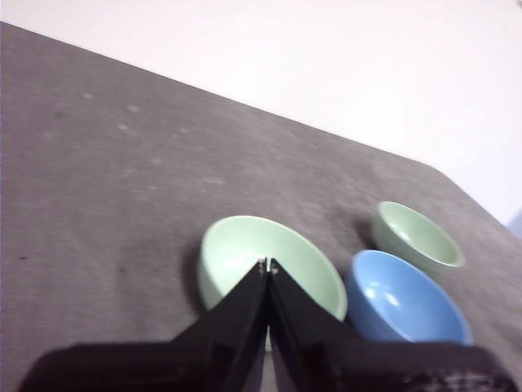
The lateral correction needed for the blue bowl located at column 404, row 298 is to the right.
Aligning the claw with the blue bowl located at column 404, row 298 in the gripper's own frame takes 0.16 meters to the right and 0.20 meters down.
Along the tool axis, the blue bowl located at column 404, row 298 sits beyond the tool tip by 0.26 meters.
